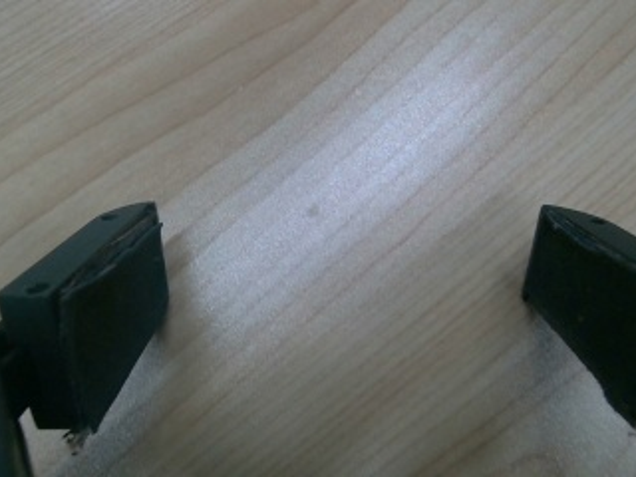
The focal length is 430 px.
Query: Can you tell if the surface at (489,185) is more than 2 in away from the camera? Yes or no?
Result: Yes.
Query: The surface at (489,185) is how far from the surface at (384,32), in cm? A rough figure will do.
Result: Approx. 5 cm.
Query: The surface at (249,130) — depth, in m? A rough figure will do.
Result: Approx. 0.11 m.
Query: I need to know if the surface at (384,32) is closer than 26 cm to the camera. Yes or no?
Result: Yes.
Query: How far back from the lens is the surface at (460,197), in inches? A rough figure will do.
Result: Approx. 4 in.
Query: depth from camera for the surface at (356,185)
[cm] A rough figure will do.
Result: Approx. 11 cm.
